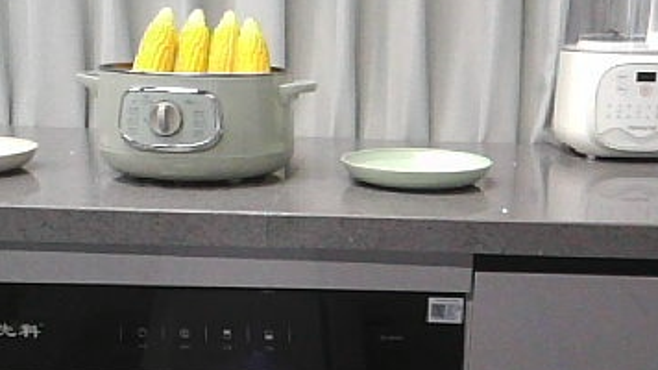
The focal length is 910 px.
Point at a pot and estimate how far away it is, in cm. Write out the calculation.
Pixel: (165, 126)
Opposite edges: (95, 120), (292, 127)
Size in pixels = √((292 - 95)² + (127 - 120)²) = 197 px
Real size ≈ 23.9 cm
Depth = focal length · real size / size in pixels = 910 · 23.9 / 197 = 110.4 cm
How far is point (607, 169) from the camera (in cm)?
136.1
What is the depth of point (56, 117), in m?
1.596
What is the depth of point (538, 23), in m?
1.556
